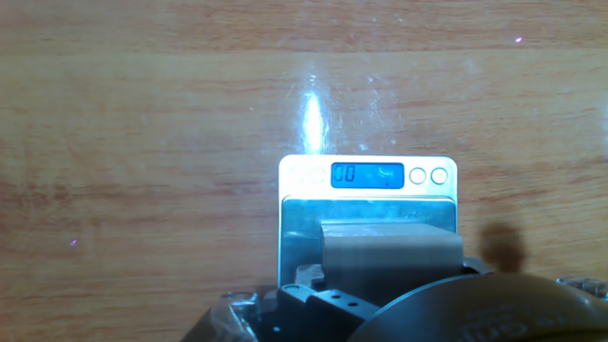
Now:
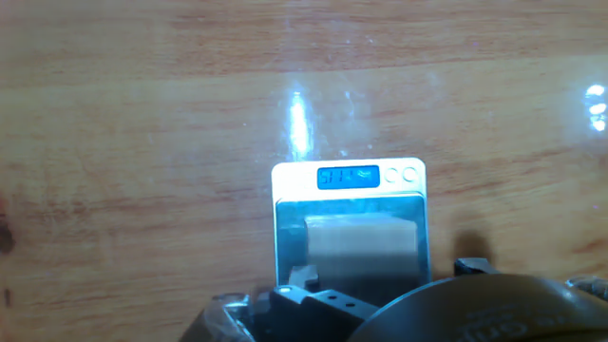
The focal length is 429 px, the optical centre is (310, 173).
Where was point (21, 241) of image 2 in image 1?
out of view
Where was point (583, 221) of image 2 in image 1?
out of view
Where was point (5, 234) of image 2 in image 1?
out of view
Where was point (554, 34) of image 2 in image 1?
out of view
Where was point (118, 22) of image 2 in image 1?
out of view
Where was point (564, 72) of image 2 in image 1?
out of view
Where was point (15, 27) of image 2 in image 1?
out of view
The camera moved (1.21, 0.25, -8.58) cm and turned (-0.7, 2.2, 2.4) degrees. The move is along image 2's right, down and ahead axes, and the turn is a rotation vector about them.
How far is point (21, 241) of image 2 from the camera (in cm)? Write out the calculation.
Match in image 1: out of view, so can't triangulate
Depth by eye: about 34.6 cm
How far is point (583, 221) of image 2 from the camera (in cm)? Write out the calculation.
Match in image 1: out of view, so can't triangulate
Depth by eye: about 35.4 cm
